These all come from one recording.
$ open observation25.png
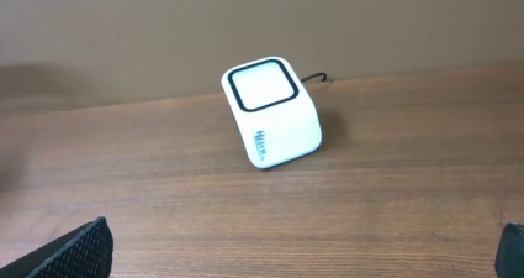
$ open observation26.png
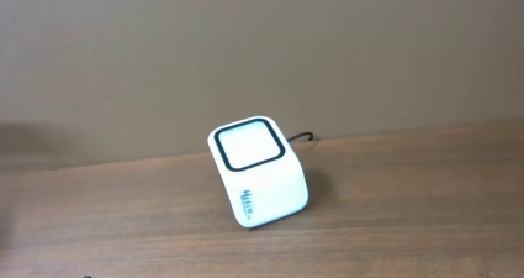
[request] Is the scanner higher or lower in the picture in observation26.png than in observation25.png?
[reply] lower
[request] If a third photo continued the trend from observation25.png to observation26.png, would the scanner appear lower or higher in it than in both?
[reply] lower
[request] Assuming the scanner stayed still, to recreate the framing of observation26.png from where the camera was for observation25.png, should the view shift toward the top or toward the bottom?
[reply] toward the top
